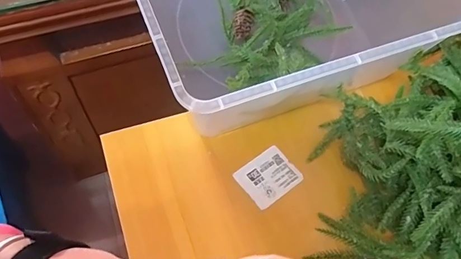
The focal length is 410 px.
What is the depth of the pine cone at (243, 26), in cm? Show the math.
Opposite edges: (247, 8), (238, 41)
True size ≈ 4.0 cm
Size in the image = sqrt((247 - 238)^2 + (41 - 8)^2) = 34 px
Depth = focal length * true size / size in the image = 410 * 4.0 / 34 = 48.2 cm
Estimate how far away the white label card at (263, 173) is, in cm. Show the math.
Opposite edges: (246, 193), (288, 160)
True size ≈ 5.5 cm
Size in the image = sqrt((288 - 246)^2 + (193 - 160)^2) = 53 px
Depth = focal length * true size / size in the image = 410 * 5.5 / 53 = 42.5 cm
